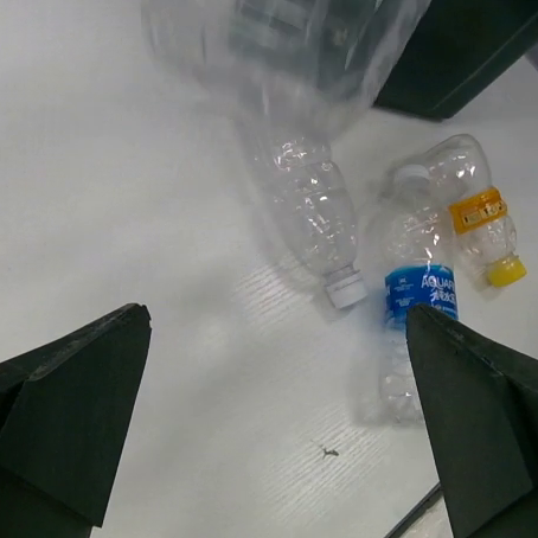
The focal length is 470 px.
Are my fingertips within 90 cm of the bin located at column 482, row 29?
yes

